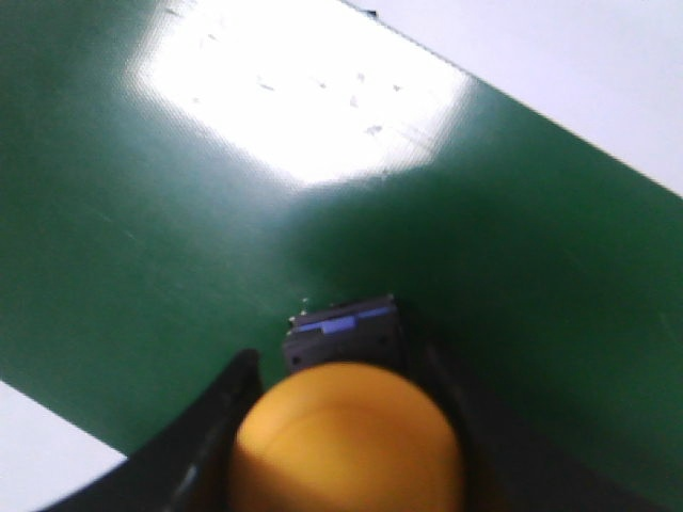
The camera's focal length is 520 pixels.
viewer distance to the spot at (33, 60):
0.156 m
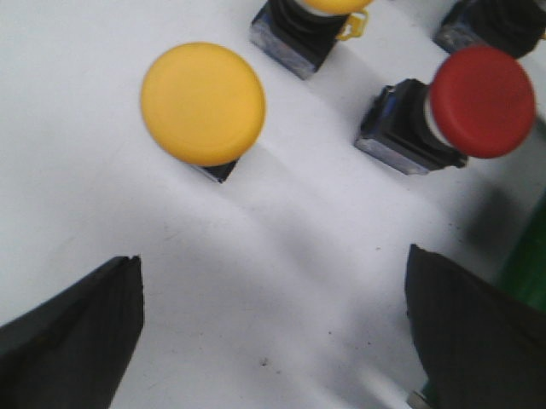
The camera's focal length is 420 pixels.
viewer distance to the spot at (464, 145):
0.142 m
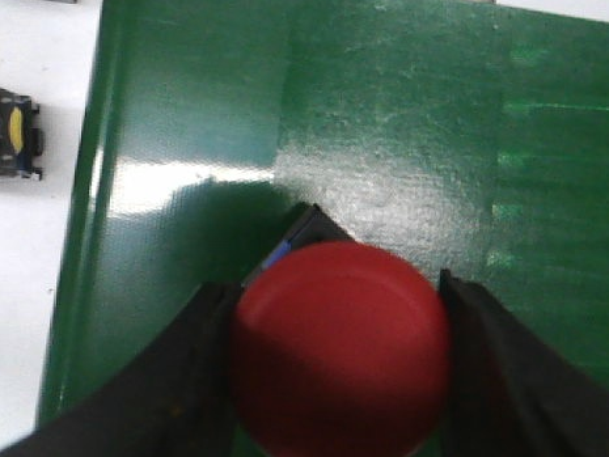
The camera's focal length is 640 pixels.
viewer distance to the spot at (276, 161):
0.179 m
